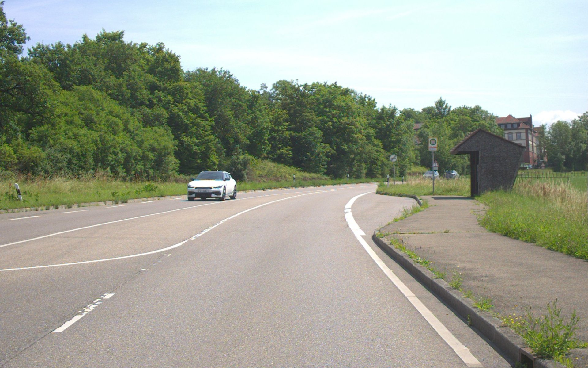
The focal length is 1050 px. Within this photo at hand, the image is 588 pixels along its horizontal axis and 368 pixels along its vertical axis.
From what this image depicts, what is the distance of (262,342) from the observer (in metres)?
9.32

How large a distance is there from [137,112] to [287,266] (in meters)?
59.9

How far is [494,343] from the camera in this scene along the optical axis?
361 inches

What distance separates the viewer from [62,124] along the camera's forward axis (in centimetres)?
6885

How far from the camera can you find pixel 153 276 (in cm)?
1496

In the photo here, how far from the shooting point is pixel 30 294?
1276cm

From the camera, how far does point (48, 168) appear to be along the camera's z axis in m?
60.8

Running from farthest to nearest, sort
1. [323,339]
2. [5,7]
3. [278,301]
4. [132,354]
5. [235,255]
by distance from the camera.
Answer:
1. [5,7]
2. [235,255]
3. [278,301]
4. [323,339]
5. [132,354]

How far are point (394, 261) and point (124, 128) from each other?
186 feet

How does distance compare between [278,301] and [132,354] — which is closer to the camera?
[132,354]

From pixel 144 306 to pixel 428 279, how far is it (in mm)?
4231

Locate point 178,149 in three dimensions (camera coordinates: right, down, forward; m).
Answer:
(-8.52, -2.30, 78.69)

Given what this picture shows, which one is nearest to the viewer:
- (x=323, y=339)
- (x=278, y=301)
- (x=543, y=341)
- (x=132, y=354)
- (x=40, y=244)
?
(x=543, y=341)

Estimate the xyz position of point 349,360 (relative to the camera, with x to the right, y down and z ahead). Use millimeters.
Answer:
(457, 1430, 8376)

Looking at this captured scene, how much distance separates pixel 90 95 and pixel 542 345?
67653mm

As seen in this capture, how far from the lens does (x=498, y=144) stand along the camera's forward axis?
4693 centimetres

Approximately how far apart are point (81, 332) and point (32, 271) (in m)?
6.08

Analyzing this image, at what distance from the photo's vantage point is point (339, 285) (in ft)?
44.9

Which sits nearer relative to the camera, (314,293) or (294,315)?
(294,315)

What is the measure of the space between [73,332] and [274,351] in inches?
84.2

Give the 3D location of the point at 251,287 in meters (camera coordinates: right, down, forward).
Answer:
(-0.52, 1.37, 13.48)

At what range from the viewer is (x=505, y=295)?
36.7 feet

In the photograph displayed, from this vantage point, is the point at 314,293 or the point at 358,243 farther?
the point at 358,243
